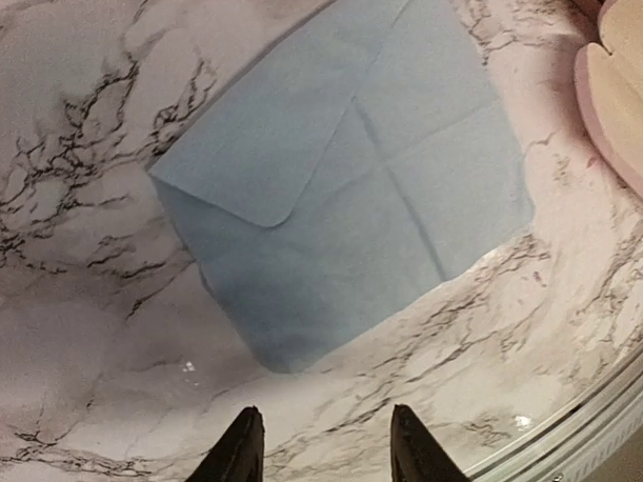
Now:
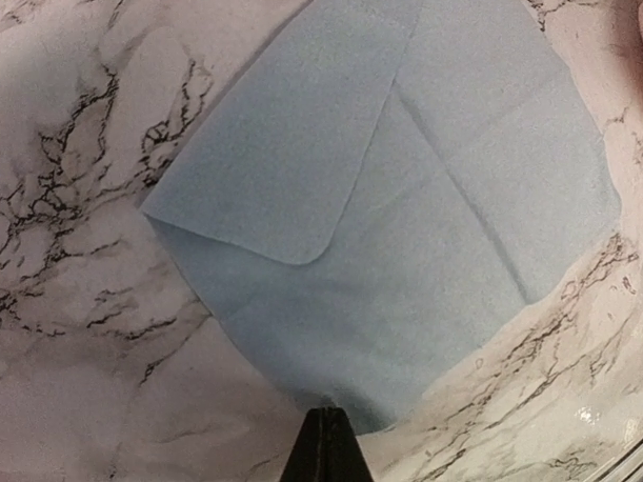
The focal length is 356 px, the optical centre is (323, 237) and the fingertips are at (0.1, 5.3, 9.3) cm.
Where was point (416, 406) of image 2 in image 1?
[348, 352]
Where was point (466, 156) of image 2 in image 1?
[403, 158]
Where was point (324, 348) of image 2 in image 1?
[278, 294]
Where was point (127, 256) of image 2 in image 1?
[132, 209]
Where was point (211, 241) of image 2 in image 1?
[201, 202]
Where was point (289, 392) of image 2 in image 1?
[247, 330]
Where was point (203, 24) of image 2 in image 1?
[213, 32]
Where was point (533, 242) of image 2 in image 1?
[451, 232]
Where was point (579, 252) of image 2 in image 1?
[492, 244]
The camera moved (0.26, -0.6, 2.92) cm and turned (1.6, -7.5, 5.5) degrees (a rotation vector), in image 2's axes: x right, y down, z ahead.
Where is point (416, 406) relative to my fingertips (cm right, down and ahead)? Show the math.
Same point in image 1: (348, 352)
Lens distortion: too large to triangulate
Estimated depth ≈ 9.9 cm
Right of the camera ≈ 2.9 cm
Down from the camera ≈ 5.2 cm
Offset = (right, down, depth) − fingertips = (2.9, 5.2, 9.9) − (0.1, 5.3, 9.3) = (2.8, -0.1, 0.6) cm
Between the fingers? maybe
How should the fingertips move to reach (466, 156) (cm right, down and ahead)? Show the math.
Same point in image 1: (403, 158)
Lens distortion: too large to triangulate
Estimated depth ≈ 9.2 cm
Right of the camera ≈ 4.0 cm
Down from the camera ≈ -2.3 cm
Offset = (right, down, depth) − fingertips = (4.0, -2.3, 9.2) − (0.1, 5.3, 9.3) = (3.9, -7.6, -0.1) cm
Between the fingers? no
